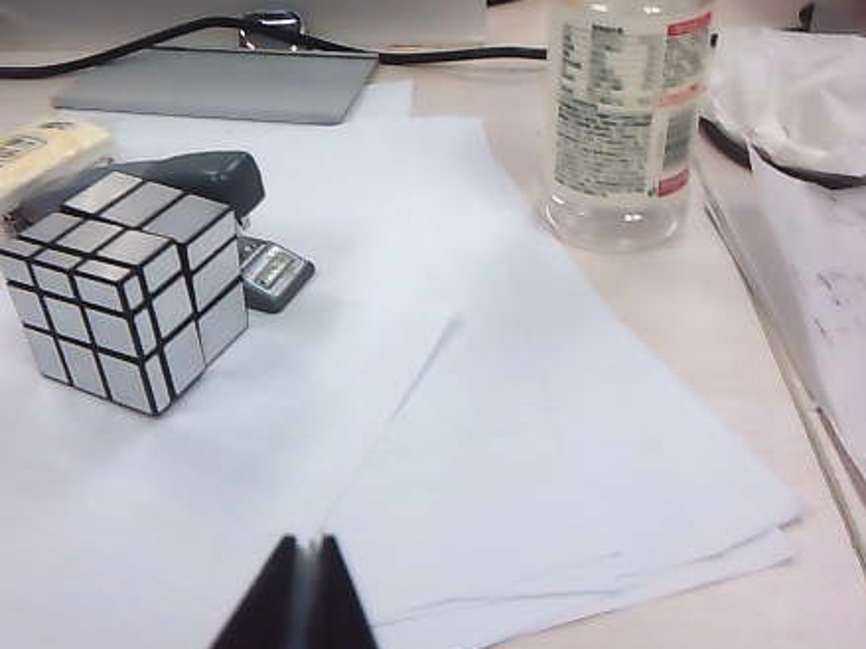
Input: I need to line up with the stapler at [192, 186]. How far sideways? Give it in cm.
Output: 7.1 cm to the left
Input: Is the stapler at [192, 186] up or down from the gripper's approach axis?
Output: down
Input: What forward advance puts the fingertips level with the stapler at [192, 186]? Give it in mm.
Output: around 230 mm
